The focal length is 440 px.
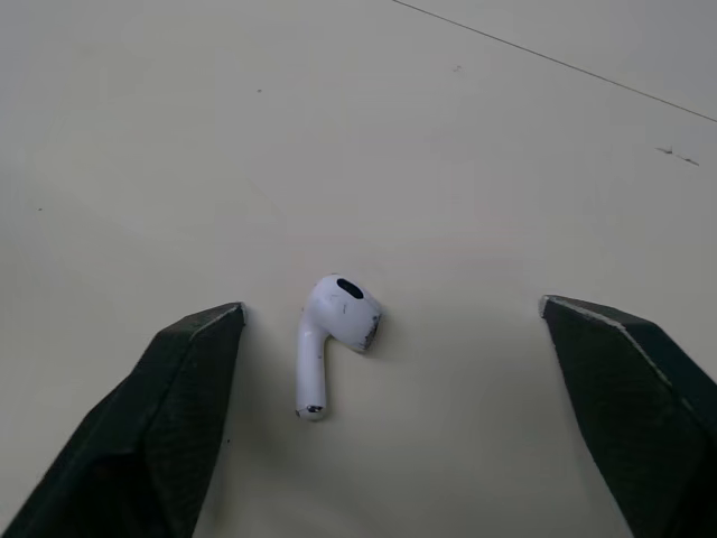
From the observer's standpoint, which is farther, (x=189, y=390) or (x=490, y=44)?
(x=490, y=44)

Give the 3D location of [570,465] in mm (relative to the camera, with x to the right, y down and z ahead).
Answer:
(43, 39, 88)

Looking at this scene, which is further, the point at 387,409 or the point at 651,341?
the point at 387,409

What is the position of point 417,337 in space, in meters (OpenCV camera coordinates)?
(0.013, 0.016, 0.103)

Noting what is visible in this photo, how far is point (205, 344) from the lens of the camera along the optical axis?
3.04 inches

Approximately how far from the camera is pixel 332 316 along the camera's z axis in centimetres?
9.7

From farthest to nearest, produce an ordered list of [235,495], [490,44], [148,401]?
[490,44] → [235,495] → [148,401]

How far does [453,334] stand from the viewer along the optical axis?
0.104m

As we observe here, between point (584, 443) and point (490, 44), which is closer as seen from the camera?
point (584, 443)

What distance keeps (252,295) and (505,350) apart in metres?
0.062

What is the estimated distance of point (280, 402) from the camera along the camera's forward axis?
9.6 cm

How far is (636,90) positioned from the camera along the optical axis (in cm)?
15.9

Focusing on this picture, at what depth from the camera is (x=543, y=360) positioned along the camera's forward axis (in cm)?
10.0

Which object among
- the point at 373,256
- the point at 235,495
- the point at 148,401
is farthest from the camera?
the point at 373,256

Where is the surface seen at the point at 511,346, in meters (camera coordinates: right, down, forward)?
(0.035, 0.018, 0.102)

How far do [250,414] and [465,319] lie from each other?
54 mm

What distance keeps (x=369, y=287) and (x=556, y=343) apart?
4.4 centimetres

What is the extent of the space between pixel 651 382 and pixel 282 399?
0.069m

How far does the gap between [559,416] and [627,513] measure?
0.084 feet

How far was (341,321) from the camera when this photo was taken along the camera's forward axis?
96 mm

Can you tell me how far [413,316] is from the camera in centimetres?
10.6

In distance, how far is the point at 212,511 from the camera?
0.278 ft
